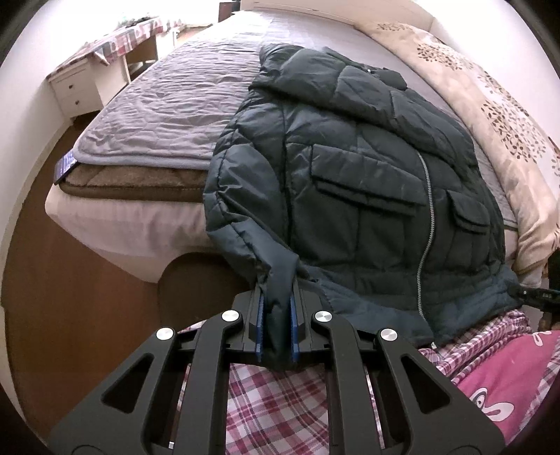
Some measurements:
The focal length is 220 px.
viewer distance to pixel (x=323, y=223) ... 20.4 cm
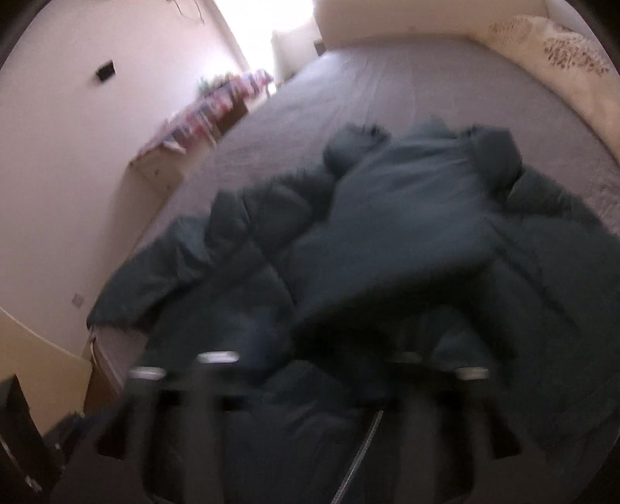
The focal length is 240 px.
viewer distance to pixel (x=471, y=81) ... 37.1 cm
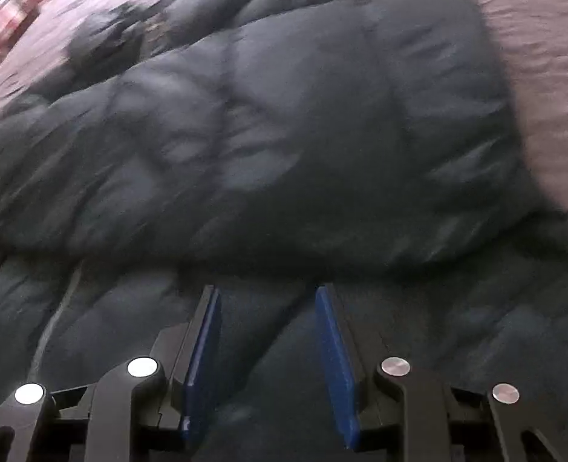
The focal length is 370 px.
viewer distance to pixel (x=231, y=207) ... 16.7 cm
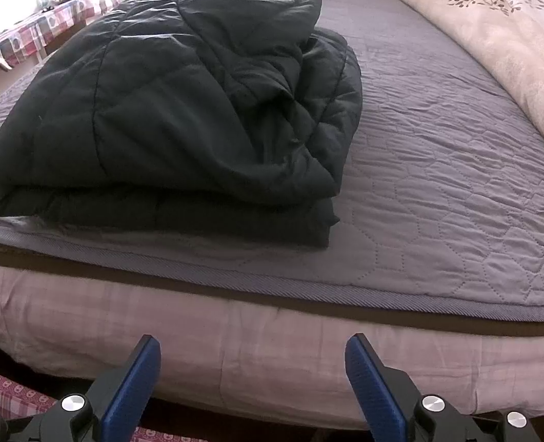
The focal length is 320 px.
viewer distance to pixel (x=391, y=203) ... 24.1 cm
